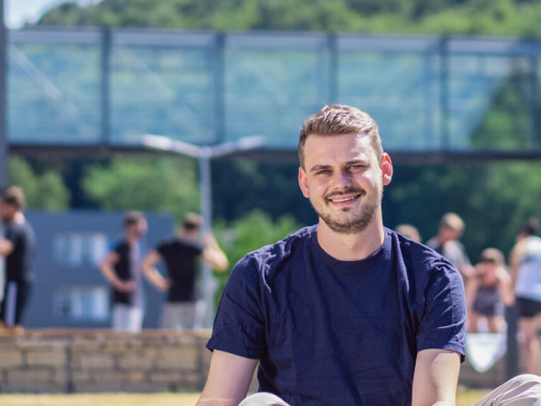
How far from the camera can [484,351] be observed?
16261mm

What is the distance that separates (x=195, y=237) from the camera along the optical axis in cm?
1614

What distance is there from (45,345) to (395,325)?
10.8 meters

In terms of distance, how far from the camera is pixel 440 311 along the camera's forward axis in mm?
4300

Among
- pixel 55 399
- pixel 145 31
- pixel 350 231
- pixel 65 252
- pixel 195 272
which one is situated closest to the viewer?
pixel 350 231

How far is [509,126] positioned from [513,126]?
102mm

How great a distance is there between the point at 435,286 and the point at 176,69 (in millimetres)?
30478

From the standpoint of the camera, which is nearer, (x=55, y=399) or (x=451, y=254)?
(x=55, y=399)

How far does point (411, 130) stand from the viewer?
34114mm

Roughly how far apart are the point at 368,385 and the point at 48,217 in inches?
2610

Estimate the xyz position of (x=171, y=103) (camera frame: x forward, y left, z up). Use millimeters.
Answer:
(34551, 2357, 2374)

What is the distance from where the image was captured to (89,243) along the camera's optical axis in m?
70.7

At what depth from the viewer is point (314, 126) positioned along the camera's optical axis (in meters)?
4.32

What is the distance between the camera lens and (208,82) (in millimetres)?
34488

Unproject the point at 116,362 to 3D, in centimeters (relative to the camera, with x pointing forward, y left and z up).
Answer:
(1480, 156, -161)

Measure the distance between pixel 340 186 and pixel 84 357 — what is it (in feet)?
35.5

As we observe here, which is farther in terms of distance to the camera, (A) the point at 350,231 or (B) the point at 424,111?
(B) the point at 424,111

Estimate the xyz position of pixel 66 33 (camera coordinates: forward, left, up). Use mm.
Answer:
(34214, 4786, 3987)

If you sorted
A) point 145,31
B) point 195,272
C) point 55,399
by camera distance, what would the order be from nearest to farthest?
point 55,399
point 195,272
point 145,31

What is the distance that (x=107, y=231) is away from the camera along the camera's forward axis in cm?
7094

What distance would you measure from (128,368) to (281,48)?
66.6 ft

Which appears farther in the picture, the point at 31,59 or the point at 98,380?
the point at 31,59

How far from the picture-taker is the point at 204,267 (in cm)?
6593
